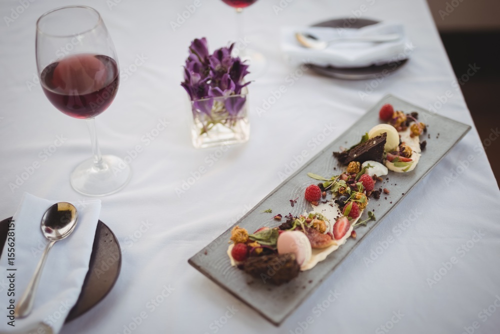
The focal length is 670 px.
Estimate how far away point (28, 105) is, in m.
0.89
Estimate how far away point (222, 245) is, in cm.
70.2
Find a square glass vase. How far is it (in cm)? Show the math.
Pixel: (220, 120)
Opposite edges: (191, 132), (247, 109)
Size in pixels = √((247 - 191)² + (132 - 109)²) = 61 px
Physical size ≈ 7.5 cm
Depth = focal length · physical size / size in pixels = 670 · 7.5 / 61 = 82.4 cm
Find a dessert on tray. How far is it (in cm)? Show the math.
Pixel: (330, 203)
Opposite edges: (252, 275), (422, 123)
Size in pixels = √((422 - 252)² + (275 - 123)²) = 228 px
Physical size ≈ 24.8 cm
Depth = focal length · physical size / size in pixels = 670 · 24.8 / 228 = 72.9 cm
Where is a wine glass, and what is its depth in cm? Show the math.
Pixel: (81, 85)
Opposite edges: (64, 7), (103, 195)
Size in pixels = √((103 - 64)² + (195 - 7)²) = 192 px
Physical size ≈ 20.2 cm
Depth = focal length · physical size / size in pixels = 670 · 20.2 / 192 = 70.5 cm
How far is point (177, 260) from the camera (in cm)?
72.0
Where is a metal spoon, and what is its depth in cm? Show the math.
Pixel: (54, 233)
Opposite edges: (19, 317), (67, 203)
Size in pixels = √((67 - 19)² + (317 - 203)²) = 124 px
Physical size ≈ 13.0 cm
Depth = focal length · physical size / size in pixels = 670 · 13.0 / 124 = 70.2 cm
